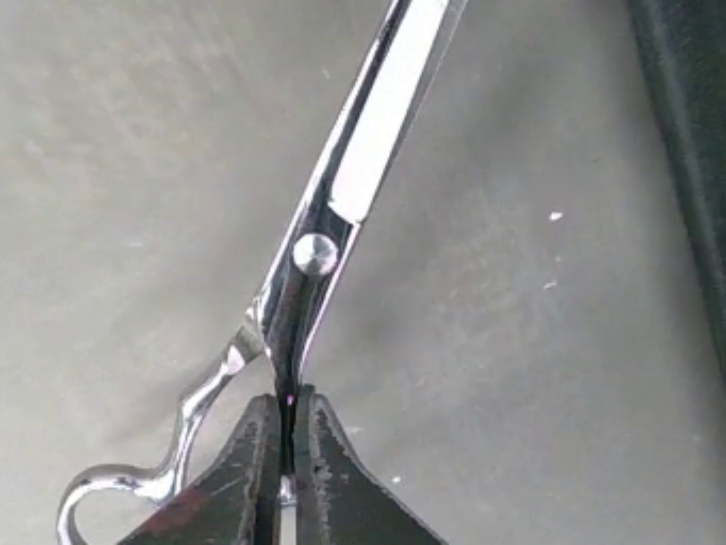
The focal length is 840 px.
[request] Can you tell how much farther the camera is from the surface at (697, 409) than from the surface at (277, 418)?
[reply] 0.071 meters
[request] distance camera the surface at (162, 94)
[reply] 0.175 meters
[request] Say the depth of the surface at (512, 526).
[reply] 0.208 meters
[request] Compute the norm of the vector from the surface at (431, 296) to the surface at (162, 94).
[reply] 0.073 meters
